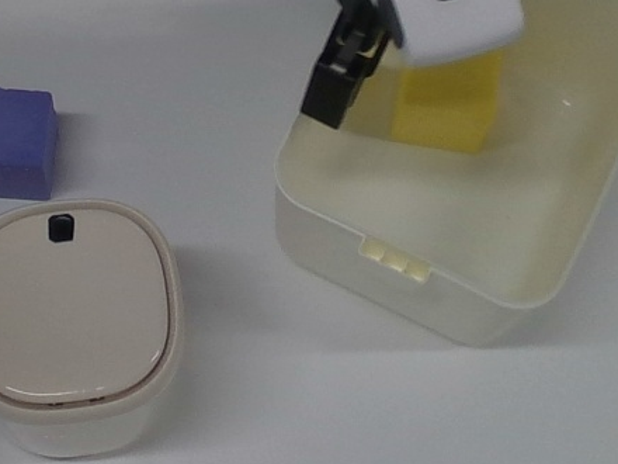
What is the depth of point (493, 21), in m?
0.634
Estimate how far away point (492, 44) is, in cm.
63.9
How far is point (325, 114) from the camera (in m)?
0.769
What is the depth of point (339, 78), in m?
0.727
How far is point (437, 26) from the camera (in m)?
0.631
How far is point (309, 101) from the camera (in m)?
0.763
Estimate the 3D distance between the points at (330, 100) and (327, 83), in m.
0.016
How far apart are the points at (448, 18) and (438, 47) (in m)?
0.015
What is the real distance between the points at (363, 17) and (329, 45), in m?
0.056
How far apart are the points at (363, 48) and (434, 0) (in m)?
0.109
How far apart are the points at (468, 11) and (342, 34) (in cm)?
11.8
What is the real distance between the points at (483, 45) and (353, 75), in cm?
10.4
